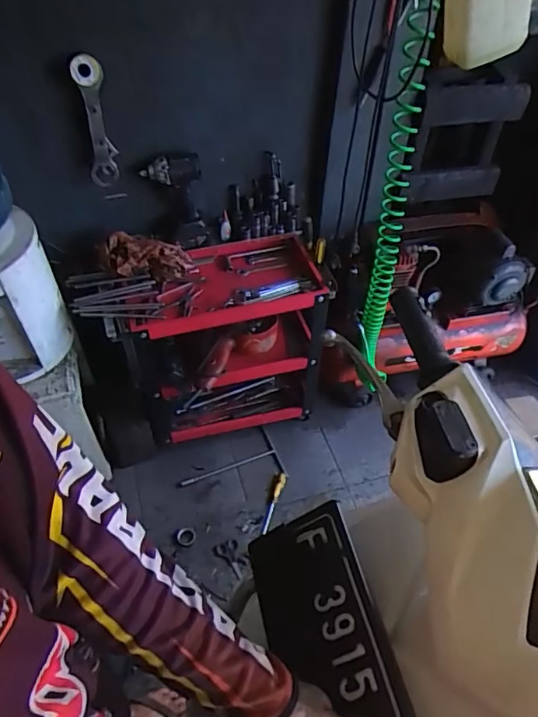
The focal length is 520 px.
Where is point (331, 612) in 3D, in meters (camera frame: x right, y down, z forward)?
(0.064, 0.259, 0.527)

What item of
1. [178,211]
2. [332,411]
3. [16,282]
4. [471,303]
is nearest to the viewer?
[16,282]

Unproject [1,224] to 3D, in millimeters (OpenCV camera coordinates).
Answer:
(-532, -267, 1028)

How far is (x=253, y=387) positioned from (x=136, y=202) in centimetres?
66.4

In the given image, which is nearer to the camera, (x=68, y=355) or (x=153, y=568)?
(x=153, y=568)

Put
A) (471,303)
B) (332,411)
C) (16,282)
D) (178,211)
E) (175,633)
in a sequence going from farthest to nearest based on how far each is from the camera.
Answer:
(332,411) → (471,303) → (178,211) → (16,282) → (175,633)

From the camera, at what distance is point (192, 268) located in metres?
1.33

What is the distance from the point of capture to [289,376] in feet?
5.38

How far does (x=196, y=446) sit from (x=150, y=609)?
1.19 metres

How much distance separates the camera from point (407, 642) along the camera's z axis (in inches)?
20.01

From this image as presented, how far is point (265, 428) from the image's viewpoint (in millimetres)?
1634

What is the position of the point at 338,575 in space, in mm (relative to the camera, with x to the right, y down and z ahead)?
(76, 235, 561)

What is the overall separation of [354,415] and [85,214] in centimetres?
98.3

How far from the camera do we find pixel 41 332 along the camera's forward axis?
116.0 centimetres

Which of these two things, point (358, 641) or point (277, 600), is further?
point (277, 600)

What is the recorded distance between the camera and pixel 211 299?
1282mm

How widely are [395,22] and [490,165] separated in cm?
50.6

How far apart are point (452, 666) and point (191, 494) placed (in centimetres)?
111.1

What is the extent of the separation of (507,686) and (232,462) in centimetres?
119.8

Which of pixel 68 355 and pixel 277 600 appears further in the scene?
pixel 68 355

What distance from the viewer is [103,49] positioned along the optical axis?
1180mm

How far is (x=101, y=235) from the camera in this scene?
51.72 inches

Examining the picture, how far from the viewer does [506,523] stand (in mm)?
414
